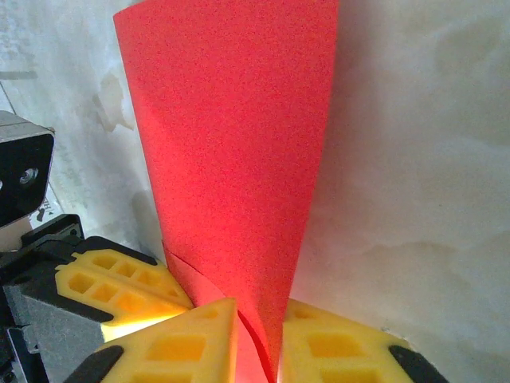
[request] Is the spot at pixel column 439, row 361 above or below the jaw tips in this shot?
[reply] below
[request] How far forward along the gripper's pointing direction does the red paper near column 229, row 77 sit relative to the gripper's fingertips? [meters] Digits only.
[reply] 0.024
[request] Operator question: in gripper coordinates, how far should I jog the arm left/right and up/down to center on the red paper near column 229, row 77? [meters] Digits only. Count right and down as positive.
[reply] [-0.008, -0.064]
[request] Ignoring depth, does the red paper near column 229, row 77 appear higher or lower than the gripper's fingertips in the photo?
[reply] higher
